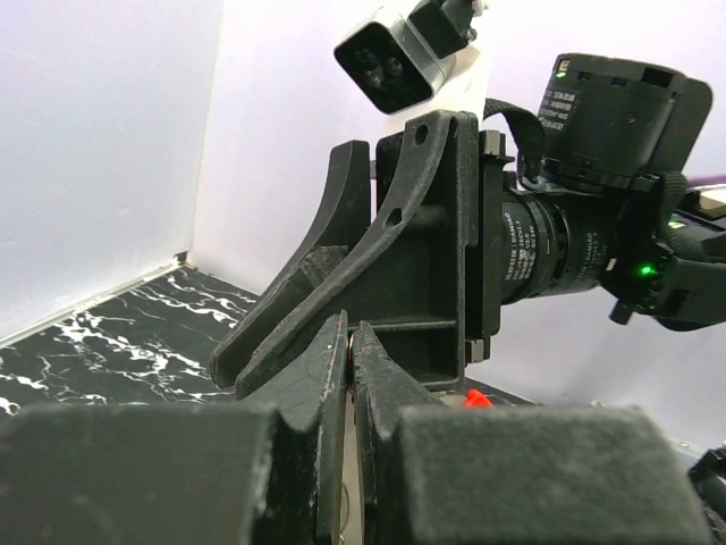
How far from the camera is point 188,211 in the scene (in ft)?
2.639

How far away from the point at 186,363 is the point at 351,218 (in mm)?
431

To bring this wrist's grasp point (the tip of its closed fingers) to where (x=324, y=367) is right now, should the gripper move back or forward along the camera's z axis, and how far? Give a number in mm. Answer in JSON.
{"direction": "back", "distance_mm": 50}

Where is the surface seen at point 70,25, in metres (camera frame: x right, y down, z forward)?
(-0.314, -0.276, 0.486)

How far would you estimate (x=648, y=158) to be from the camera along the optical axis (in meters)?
0.202

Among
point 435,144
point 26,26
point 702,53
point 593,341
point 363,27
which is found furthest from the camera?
point 593,341

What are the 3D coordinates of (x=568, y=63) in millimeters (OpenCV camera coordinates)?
(99, -98, 204)

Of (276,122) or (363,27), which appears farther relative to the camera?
(276,122)

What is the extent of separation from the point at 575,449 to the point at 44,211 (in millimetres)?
643

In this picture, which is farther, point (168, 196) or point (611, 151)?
point (168, 196)

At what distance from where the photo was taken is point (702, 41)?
512 mm

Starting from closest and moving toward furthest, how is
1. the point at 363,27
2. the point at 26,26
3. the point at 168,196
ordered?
the point at 363,27
the point at 26,26
the point at 168,196

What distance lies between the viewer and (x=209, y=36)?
68.4cm

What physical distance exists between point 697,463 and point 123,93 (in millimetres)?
766

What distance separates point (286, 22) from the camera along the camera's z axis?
0.659 m

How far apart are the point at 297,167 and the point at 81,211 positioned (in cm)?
31.6

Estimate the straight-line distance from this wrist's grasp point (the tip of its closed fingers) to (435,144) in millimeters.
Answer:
71

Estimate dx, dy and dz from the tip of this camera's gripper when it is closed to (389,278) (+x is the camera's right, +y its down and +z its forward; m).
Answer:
(0.015, -0.018, 0.014)

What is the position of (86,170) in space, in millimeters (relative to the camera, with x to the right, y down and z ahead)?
(-348, -136, 572)

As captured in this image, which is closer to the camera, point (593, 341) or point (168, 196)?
point (593, 341)

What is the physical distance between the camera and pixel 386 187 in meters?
0.200

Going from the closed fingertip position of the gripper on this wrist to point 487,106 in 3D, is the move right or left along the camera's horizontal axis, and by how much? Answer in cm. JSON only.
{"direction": "right", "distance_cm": 5.7}

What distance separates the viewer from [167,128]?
26.75 inches

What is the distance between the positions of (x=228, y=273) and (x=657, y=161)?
733mm

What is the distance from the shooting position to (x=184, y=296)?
27.26 inches

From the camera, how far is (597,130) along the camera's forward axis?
19.8 cm

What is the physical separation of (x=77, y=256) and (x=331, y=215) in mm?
548
